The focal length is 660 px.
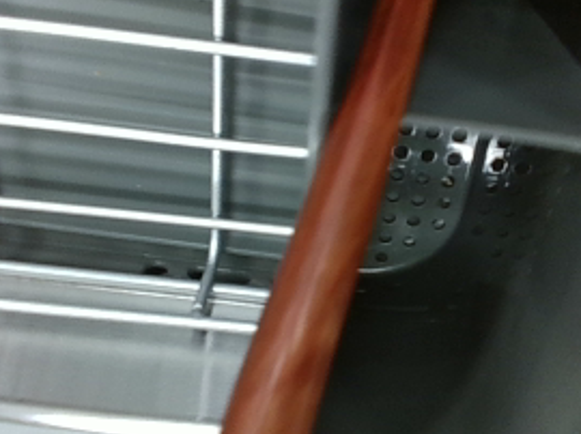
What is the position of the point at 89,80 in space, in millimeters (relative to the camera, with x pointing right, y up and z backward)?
(-66, 45, -219)

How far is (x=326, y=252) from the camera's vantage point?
8.0 cm

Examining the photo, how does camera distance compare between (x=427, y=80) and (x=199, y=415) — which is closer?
(x=427, y=80)

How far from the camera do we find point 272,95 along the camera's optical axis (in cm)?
21.3

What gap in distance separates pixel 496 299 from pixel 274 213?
9.2 cm

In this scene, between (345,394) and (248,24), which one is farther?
(248,24)

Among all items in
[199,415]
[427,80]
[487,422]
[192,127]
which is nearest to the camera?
[427,80]

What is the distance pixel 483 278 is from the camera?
0.186m

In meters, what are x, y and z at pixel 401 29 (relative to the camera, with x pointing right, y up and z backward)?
(0.016, 0.027, -0.093)

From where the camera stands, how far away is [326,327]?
0.078m

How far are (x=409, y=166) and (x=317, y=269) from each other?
0.130 metres

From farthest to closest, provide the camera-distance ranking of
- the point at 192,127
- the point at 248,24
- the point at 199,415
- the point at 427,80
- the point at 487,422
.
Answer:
1. the point at 192,127
2. the point at 248,24
3. the point at 199,415
4. the point at 487,422
5. the point at 427,80

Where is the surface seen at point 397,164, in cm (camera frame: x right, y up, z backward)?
(3.3, 1.6, -20.3)

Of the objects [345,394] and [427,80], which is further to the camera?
[345,394]

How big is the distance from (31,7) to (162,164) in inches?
2.50

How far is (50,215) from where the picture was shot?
0.243 metres

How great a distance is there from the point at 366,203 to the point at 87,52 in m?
0.158

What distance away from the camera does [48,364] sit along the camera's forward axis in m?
0.192

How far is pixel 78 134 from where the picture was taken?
230 mm

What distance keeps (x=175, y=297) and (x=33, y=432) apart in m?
0.060

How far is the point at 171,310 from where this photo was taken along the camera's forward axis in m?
0.215

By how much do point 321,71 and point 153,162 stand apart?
15.6cm

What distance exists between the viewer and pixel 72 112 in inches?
8.88
